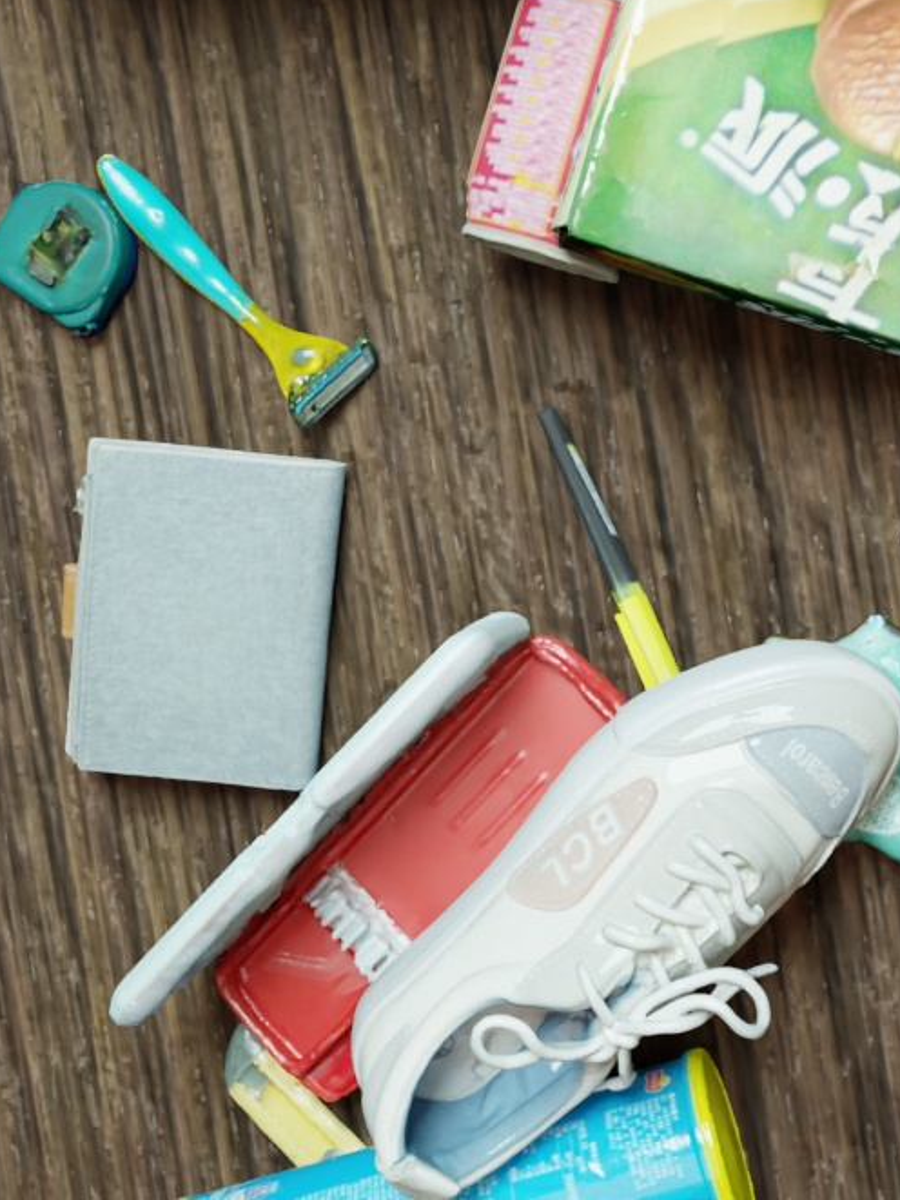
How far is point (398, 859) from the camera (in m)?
0.565
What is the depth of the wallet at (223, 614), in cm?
65.6
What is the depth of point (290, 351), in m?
0.637
